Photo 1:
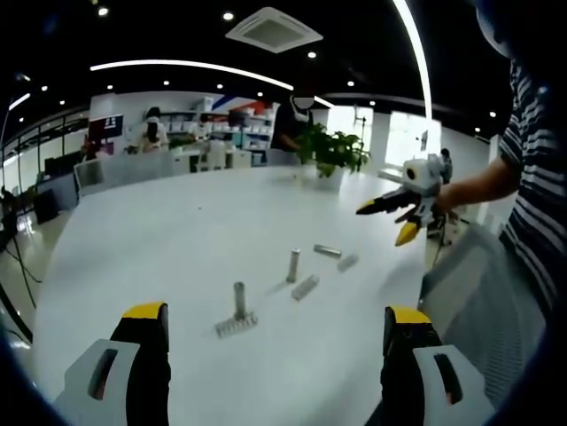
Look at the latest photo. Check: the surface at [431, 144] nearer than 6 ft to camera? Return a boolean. false
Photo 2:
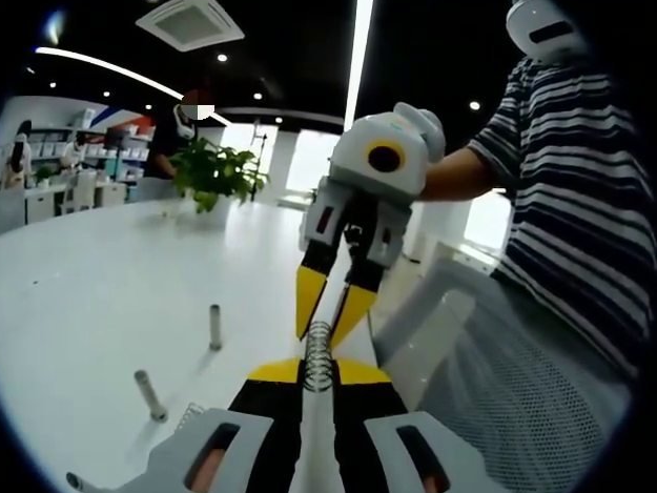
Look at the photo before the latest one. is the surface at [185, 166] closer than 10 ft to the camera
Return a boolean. true
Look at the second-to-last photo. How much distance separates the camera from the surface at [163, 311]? 0.3 ft
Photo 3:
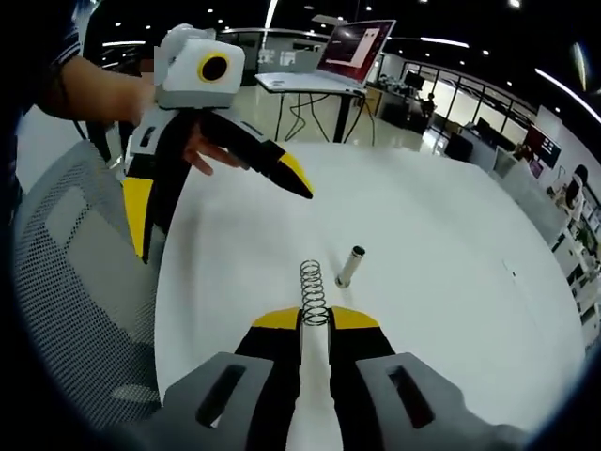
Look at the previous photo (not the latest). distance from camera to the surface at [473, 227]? 11.6 ft
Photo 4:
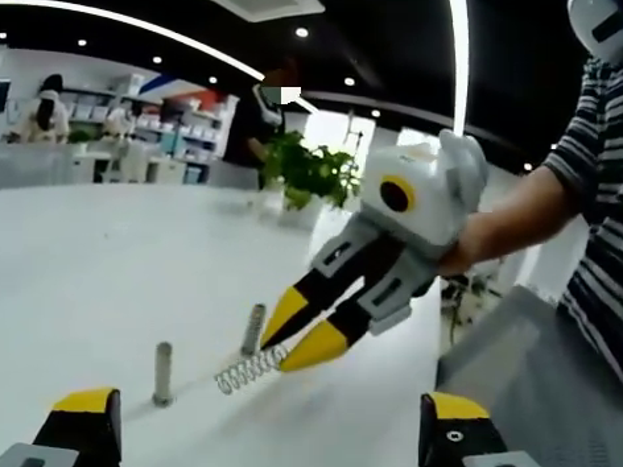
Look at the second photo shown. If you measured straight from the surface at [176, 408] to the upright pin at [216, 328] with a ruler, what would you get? 0.3 ft
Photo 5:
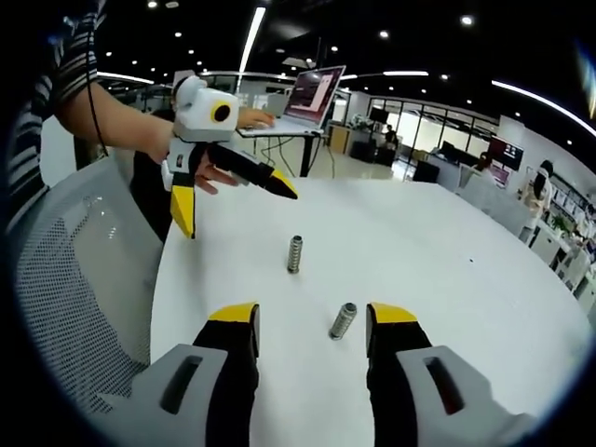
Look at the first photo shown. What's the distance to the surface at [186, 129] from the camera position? 13.1 ft
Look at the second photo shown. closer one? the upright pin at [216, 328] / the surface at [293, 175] the upright pin at [216, 328]
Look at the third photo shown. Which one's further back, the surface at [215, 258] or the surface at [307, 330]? the surface at [215, 258]
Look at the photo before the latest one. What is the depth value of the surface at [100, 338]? 0.7 ft
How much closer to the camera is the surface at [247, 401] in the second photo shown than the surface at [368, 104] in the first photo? 13.0 ft
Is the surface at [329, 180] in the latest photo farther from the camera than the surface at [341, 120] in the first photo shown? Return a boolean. false
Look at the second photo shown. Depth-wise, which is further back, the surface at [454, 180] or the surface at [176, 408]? the surface at [454, 180]
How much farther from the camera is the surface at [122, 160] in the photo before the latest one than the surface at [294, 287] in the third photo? 6.6 ft
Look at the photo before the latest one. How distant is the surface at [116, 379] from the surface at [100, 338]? 0.2 ft
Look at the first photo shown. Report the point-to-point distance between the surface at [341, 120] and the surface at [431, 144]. 8.6 ft
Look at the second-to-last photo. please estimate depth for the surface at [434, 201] 0.5 ft
